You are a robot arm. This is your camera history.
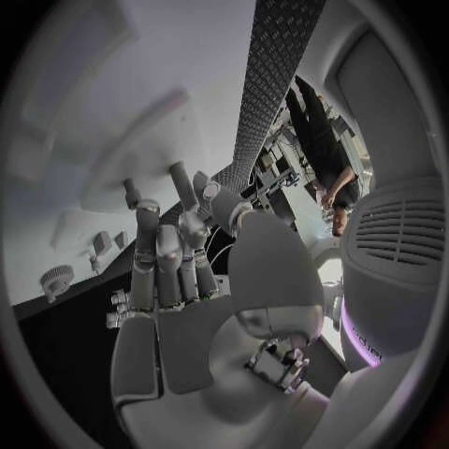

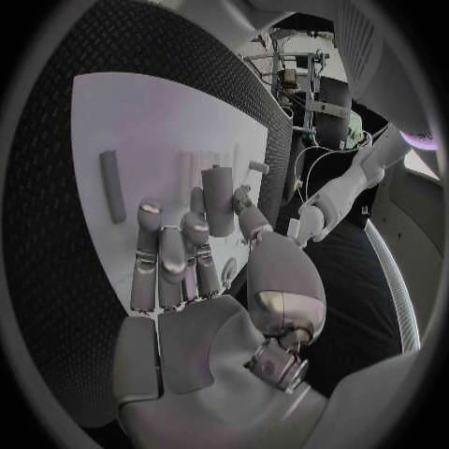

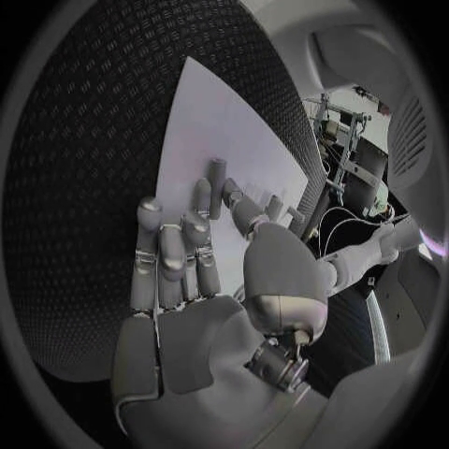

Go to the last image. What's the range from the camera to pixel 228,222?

The z-distance from the camera to pixel 228,222 is 0.172 m.

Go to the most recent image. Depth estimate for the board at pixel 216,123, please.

The estimated depth of the board at pixel 216,123 from the camera is 0.101 m.

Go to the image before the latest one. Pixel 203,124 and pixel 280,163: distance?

Taking depth into account, pixel 203,124 and pixel 280,163 are 0.470 m apart.

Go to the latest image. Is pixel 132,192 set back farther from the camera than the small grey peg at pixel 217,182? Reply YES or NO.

NO.

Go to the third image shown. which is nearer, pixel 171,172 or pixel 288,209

In the comparison between pixel 171,172 and pixel 288,209, the closer to the camera is pixel 171,172.

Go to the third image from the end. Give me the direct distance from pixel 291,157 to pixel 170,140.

Pixel 170,140 lies at a distance from pixel 291,157 of about 3.230 m.

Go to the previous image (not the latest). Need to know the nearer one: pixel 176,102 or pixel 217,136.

Of the two, pixel 176,102 and pixel 217,136, the one nearest the camera is pixel 176,102.

